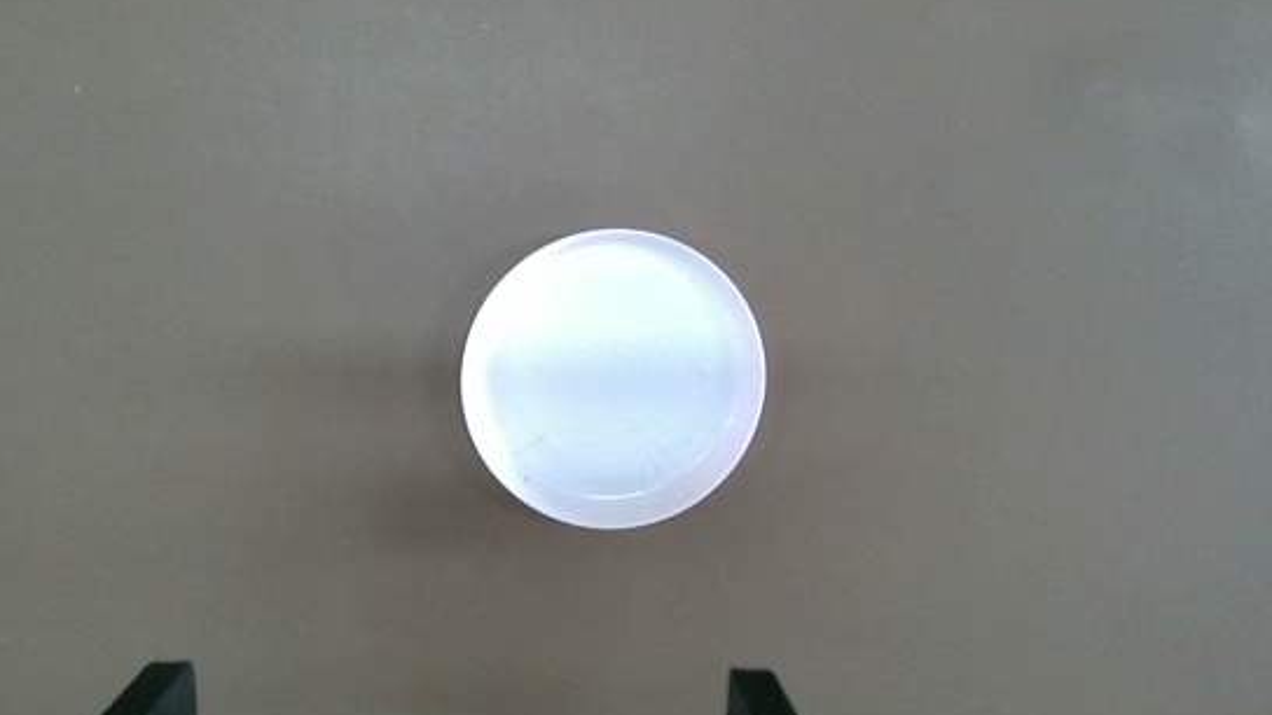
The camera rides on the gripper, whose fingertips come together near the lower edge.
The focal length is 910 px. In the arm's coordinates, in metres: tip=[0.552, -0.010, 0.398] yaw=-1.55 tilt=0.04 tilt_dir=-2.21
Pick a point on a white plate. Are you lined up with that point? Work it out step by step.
White plate: pixel (613, 370)
Spot straight below the gripper: (486, 371)
Error right in the picture ≈ 0.078 m
Error up in the picture ≈ -0.002 m
Picture right, in the arm's axes = (cos(yaw), sin(yaw)) = (cos(-1.55), sin(-1.55)) = (0.021, -1.000)
Picture up, in the arm's axes = (-sin(yaw), cos(yaw)) = (1.000, 0.021)
Move = error right · picture right + error up · picture up = 0.078 · (0.021, -1.000) + (-0.002) · (1.000, 0.021) = (0.000, -0.078) m
Goal = tip + move = (0.552, -0.010) + (0.000, -0.078) = (0.552, -0.088) m
Length of the move = √(0.000² + (-0.078)²) = 0.078 m
Lined up (within 0.02 m)? 0.078 ≥ 0.02, so no
